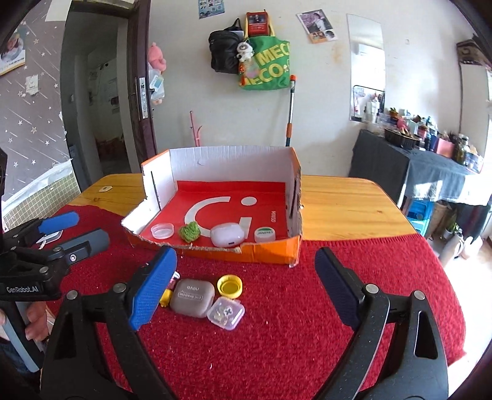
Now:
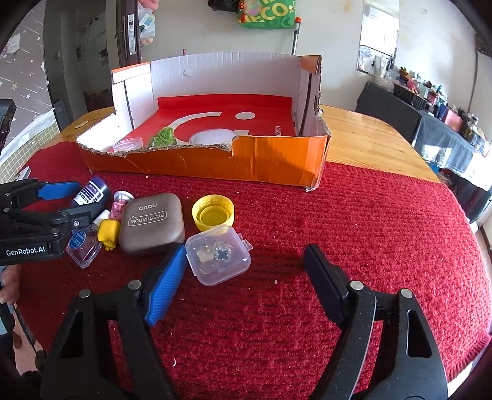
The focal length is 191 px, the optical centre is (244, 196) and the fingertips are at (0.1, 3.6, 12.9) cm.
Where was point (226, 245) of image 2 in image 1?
[229, 307]
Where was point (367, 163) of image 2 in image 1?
[343, 234]
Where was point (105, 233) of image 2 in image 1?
[163, 297]
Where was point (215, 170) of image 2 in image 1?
[230, 257]
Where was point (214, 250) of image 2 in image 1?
[224, 310]
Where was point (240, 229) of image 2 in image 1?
[246, 294]
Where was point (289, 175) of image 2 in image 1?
[277, 259]
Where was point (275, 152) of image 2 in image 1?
[266, 250]
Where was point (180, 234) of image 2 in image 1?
[209, 303]
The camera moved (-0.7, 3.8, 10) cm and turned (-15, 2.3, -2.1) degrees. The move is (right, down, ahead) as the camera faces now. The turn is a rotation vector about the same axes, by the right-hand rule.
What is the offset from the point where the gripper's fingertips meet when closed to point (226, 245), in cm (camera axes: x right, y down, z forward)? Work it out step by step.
Match in image 1: (229, 307)
Lens distortion: too large to triangulate
Depth by eye ≈ 11.2 cm
Right of the camera = (x - centre x) × depth / focal length = (226 - 244) × 11.2 / 191 = -1.1 cm
Down from the camera = (y - centre y) × depth / focal length = (245 - 196) × 11.2 / 191 = 2.9 cm
From the fingertips = (right, down, depth) - fingertips = (-1.1, 2.9, 11.2) - (0.1, 3.6, 12.9) = (-1.2, -0.7, -1.7) cm
Would closing now pinch that exact spot? maybe
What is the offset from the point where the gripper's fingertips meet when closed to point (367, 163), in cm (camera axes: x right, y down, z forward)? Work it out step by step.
Match in image 1: (343, 234)
Lens distortion: too large to triangulate
Depth by eye ≈ 21.8 cm
Right of the camera ≈ 16.8 cm
Down from the camera ≈ -4.4 cm
From the fingertips = (right, down, depth) - fingertips = (16.8, -4.4, 21.8) - (0.1, 3.6, 12.9) = (16.7, -8.0, 8.9) cm
Would closing now pinch that exact spot? no
